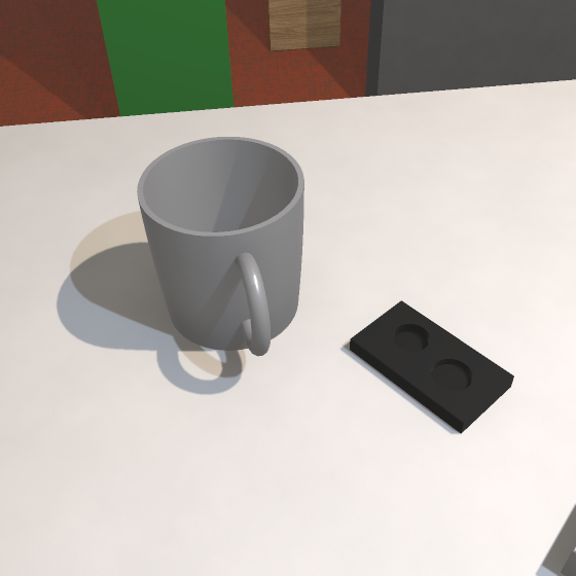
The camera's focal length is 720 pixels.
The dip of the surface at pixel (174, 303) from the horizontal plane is 85°.
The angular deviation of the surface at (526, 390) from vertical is 90°.
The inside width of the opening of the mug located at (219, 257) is 8.5cm.
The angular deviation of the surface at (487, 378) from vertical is 90°.
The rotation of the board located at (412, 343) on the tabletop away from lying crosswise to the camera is 47°.
